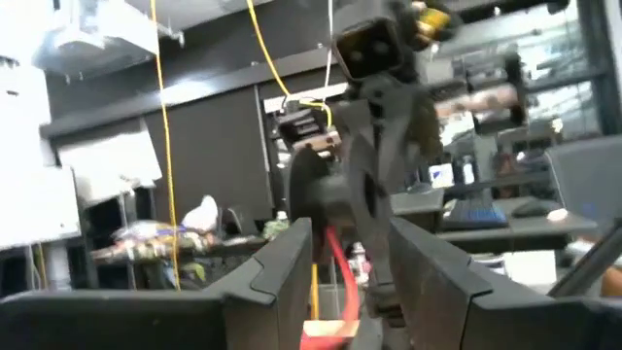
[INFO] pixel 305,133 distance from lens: 0.263 m.
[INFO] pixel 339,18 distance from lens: 0.238 m.
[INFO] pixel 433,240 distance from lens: 0.083 m.
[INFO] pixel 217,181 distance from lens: 3.545 m.
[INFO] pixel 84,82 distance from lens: 3.841 m.
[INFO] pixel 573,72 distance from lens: 2.853 m.
